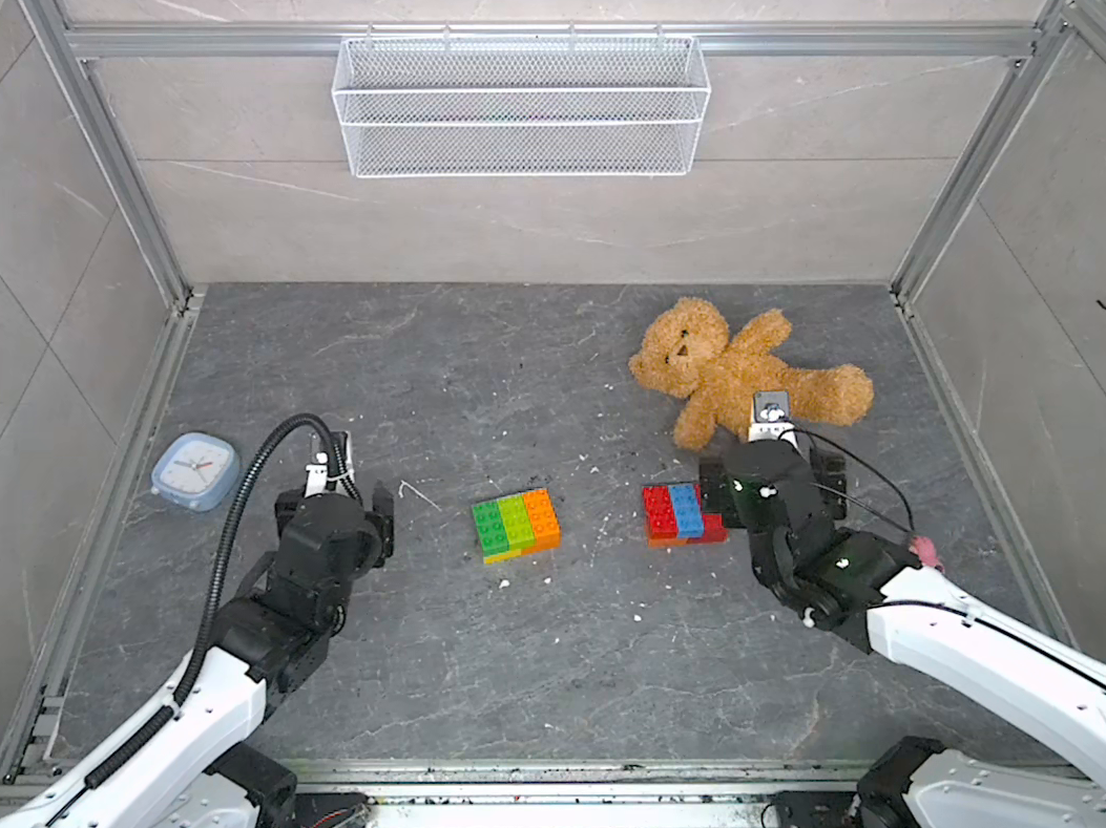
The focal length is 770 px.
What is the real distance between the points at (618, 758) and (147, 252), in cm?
95.4
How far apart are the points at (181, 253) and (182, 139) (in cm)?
22.2
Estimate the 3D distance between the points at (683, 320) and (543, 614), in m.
0.43
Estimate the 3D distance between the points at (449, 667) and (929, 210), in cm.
95.5
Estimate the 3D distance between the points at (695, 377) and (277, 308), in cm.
65.1
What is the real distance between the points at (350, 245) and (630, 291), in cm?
45.0
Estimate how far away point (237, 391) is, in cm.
110.3
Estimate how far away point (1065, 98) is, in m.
0.94
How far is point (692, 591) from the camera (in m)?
0.91
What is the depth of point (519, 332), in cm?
117.8
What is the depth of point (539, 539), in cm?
92.6
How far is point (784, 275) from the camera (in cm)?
126.1
